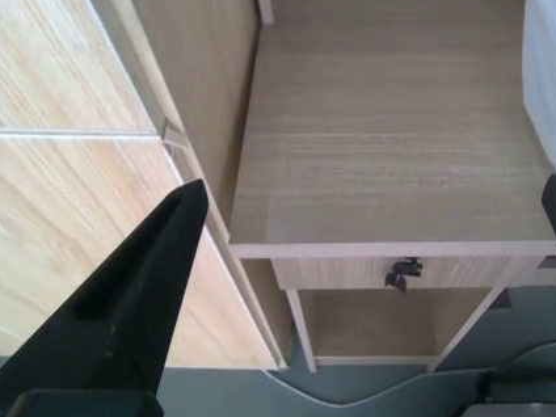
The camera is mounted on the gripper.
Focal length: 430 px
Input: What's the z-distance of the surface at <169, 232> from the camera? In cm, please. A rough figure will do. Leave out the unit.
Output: 11
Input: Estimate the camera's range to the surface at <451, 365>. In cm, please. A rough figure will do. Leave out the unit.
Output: 99
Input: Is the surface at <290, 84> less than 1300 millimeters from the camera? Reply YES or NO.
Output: YES
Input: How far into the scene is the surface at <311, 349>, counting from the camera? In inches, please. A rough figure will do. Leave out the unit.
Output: 33
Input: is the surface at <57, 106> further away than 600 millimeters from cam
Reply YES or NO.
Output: NO
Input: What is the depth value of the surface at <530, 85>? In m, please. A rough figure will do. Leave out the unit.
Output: 0.42
